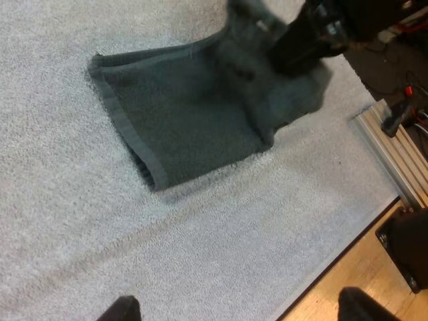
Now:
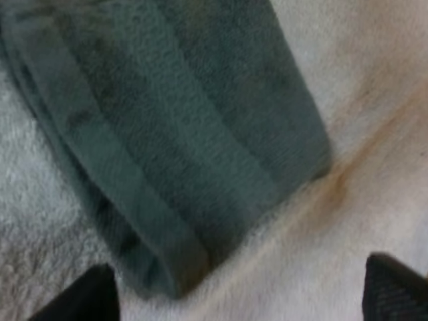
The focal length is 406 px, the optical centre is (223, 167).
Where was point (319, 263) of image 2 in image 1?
[245, 184]
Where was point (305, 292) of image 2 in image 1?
[235, 196]
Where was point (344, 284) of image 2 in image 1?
[264, 200]
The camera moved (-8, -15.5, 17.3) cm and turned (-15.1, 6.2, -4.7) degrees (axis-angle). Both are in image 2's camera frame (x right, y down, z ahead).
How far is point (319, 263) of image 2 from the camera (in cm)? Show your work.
Match in image 1: (245, 184)
Lens distortion: small
With the camera's turn undone = (245, 184) rotated by (15.1, -6.2, 4.7) degrees = (204, 75)
Shift in y = 75 - 263 = -188 px
Pixels from centre = 75 - 167 = -92 px
Depth = (focal length * move down - pixels from centre * move ahead) / shift = (406 * (-15.5) - (-92) * 17.3) / (-188) = (-6293 - (-1591.6)) / (-188) = -4701.4 / (-188) = 25.0 cm
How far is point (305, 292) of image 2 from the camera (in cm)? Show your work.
Match in image 1: (235, 196)
Lens distortion: small
With the camera's turn undone = (235, 196) rotated by (15.1, -6.2, 4.7) degrees = (193, 87)
Shift in y = 87 - 292 = -205 px
Pixels from centre = 87 - 167 = -80 px
Depth = (focal length * move down - pixels from centre * move ahead) / shift = (406 * (-15.5) - (-80) * 17.3) / (-205) = (-6293 - (-1384)) / (-205) = -4909 / (-205) = 23.9 cm
